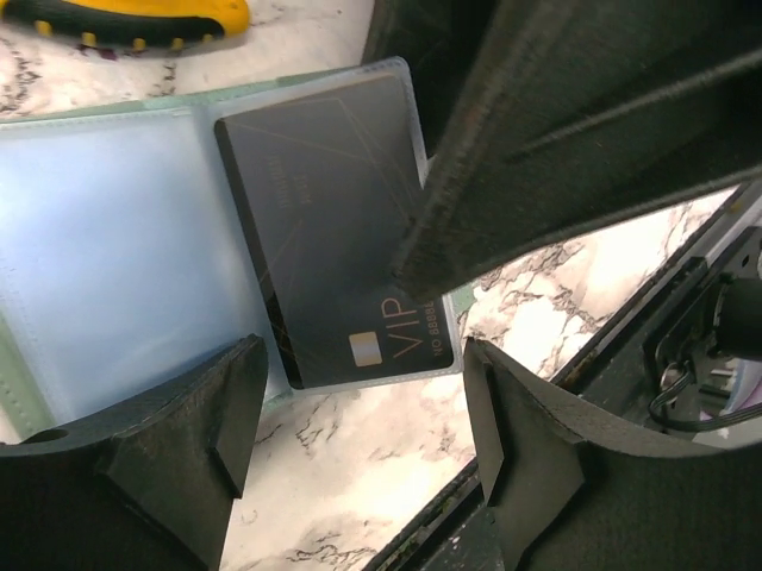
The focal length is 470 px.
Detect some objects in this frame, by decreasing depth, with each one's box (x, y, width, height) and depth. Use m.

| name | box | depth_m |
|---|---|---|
| black VIP card | [216, 74, 238, 315] | 0.126 |
| clear plastic card holder | [0, 59, 426, 379] | 0.125 |

